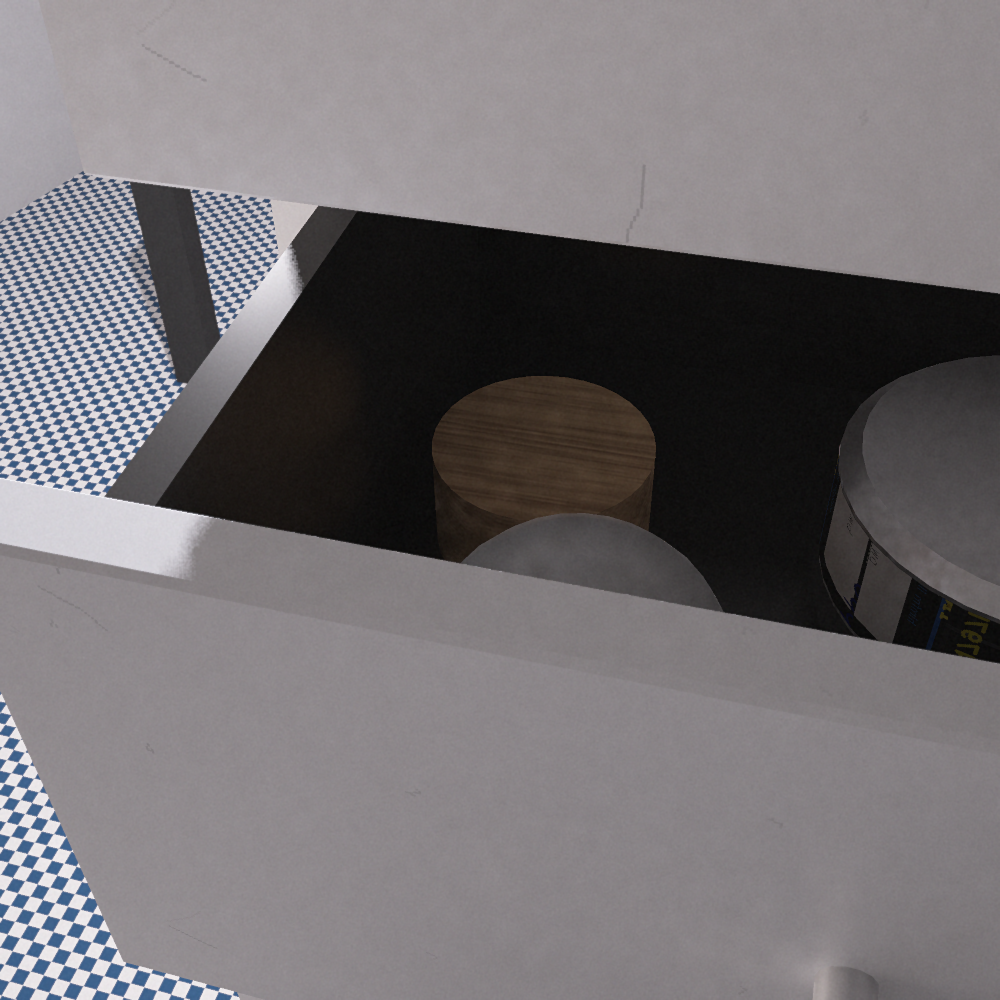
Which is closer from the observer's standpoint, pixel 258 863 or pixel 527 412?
pixel 258 863

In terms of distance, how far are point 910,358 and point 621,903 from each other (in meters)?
0.20

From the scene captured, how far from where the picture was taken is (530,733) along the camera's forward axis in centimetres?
14.1

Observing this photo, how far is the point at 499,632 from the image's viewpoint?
5.30 inches

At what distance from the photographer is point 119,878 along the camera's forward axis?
0.641 ft

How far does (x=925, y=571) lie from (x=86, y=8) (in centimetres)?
17.2

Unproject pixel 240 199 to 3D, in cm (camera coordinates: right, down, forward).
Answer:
(-61.9, -71.7, 299.1)

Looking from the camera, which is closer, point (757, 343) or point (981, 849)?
point (981, 849)

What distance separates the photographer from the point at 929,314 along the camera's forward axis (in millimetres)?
309

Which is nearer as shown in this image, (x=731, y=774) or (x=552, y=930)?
(x=731, y=774)

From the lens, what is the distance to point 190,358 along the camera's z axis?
2.41 metres

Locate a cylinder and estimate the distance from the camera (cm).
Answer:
(538, 459), 27.1 cm

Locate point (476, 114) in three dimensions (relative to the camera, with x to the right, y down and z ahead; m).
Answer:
(-0.003, -0.044, 0.144)

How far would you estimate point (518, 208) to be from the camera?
151 mm

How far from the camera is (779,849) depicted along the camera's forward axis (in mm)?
144

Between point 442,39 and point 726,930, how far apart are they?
0.11 metres

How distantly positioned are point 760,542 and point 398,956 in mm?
139

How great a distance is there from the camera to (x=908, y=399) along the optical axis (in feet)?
0.89
